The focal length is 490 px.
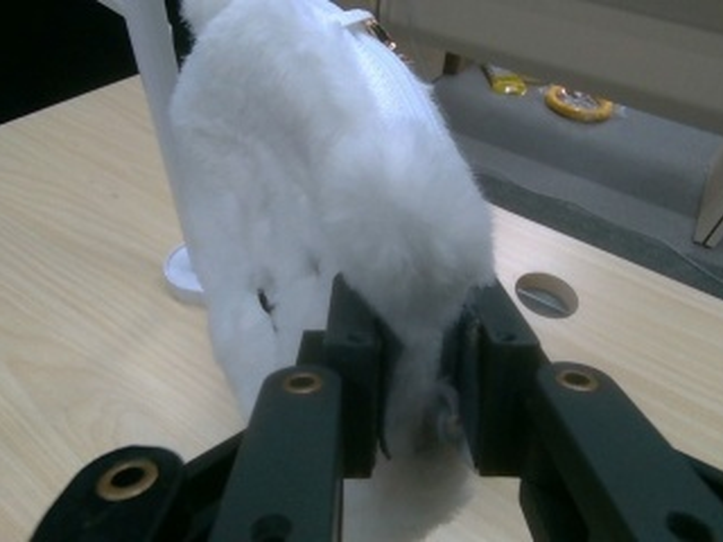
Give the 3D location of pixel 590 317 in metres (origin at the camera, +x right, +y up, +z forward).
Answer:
(0.179, -0.036, 0.381)

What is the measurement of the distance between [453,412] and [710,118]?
163.3cm

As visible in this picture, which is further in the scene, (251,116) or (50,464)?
(50,464)

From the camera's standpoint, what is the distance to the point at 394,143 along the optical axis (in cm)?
8.6

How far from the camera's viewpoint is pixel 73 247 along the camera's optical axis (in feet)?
1.275

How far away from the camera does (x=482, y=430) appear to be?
79 millimetres

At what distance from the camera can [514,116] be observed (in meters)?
2.066

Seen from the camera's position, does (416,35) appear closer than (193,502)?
No

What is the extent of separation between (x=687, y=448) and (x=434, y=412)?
303 millimetres

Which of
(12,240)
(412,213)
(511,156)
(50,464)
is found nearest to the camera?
(412,213)

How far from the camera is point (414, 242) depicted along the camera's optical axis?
0.084m

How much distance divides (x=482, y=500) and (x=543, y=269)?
212mm

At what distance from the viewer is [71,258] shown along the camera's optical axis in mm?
380

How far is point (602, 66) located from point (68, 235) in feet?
4.998

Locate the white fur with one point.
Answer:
[328,204]

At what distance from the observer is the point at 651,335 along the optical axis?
374 millimetres

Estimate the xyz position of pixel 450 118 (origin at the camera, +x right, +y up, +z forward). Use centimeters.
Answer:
(36.9, 62.8, 201.8)

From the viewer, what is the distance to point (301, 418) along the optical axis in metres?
0.063
